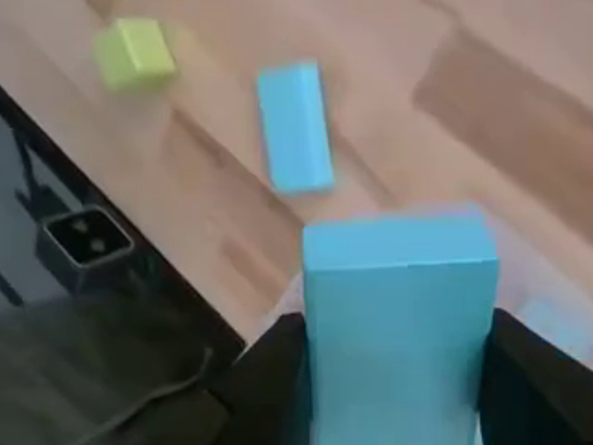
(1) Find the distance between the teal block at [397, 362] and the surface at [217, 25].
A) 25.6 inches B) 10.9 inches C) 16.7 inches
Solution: B
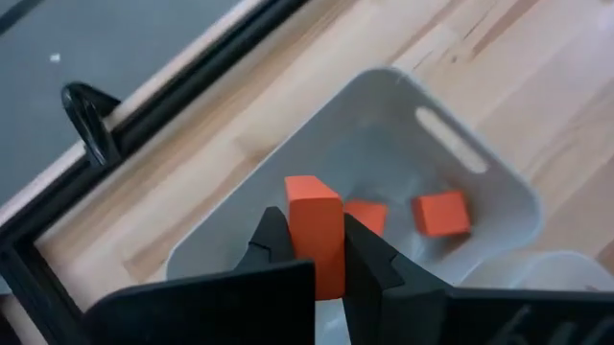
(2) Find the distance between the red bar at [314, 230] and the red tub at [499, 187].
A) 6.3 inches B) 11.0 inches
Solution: A
